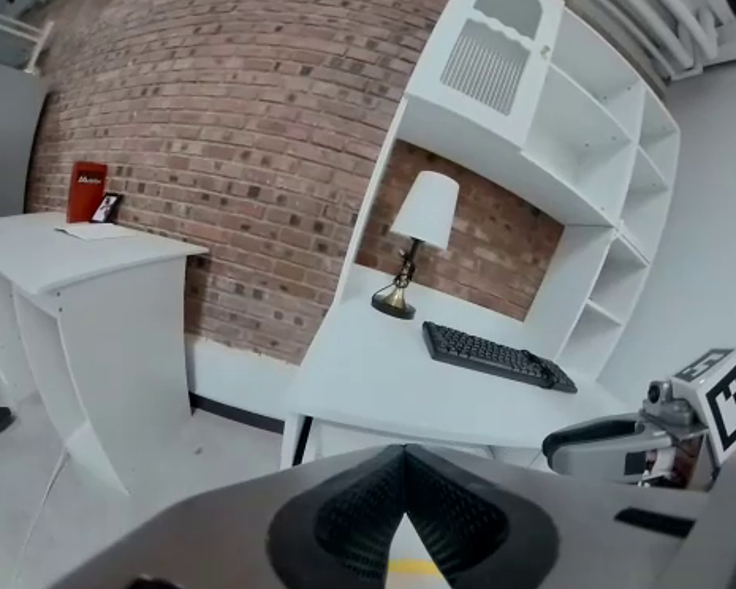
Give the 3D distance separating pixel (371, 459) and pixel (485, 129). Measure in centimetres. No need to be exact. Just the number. 65
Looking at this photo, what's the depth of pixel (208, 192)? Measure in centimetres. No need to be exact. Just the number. 80
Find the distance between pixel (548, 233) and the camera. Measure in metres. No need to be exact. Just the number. 0.82
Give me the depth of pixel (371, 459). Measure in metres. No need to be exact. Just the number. 0.08
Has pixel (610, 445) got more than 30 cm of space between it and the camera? no
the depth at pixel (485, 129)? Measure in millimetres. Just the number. 467
